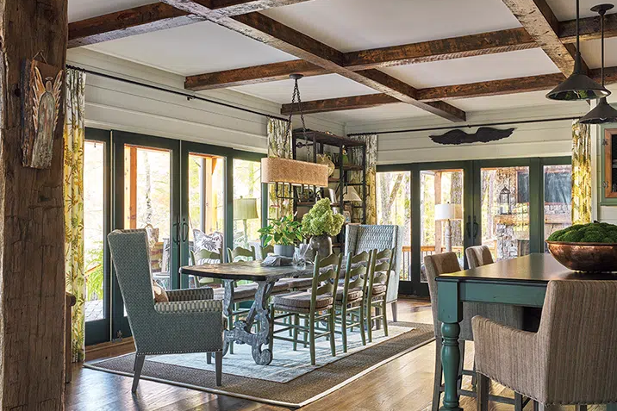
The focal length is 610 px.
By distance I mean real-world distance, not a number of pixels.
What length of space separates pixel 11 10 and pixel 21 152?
0.56 meters

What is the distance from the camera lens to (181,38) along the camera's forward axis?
508 cm

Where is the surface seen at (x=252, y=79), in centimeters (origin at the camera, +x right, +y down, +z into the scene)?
(-55, -123, 602)

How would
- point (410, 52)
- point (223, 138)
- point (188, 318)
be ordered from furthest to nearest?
point (223, 138), point (410, 52), point (188, 318)

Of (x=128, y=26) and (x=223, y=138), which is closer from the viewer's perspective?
(x=128, y=26)

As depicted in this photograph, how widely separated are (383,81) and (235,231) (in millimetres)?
2496

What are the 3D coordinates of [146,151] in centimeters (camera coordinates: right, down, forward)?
(-161, -54, 613)

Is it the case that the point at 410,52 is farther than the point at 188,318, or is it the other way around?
the point at 410,52

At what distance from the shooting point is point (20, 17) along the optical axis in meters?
2.47

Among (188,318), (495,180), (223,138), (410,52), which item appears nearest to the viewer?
(188,318)

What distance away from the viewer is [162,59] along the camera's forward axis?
227 inches

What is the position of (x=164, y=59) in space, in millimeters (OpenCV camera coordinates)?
(-1344, -1364, 5733)

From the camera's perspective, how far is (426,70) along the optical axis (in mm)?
6140

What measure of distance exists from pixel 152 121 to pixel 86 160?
830mm

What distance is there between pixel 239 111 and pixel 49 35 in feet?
15.5

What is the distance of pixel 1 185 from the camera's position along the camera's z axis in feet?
7.99

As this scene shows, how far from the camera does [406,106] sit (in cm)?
812

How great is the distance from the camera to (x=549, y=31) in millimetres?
4334

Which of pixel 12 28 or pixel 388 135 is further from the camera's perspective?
pixel 388 135

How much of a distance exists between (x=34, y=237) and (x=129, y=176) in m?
3.51

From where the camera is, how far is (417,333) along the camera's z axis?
6322 millimetres

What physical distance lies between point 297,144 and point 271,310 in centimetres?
365

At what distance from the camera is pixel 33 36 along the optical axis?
8.23 ft
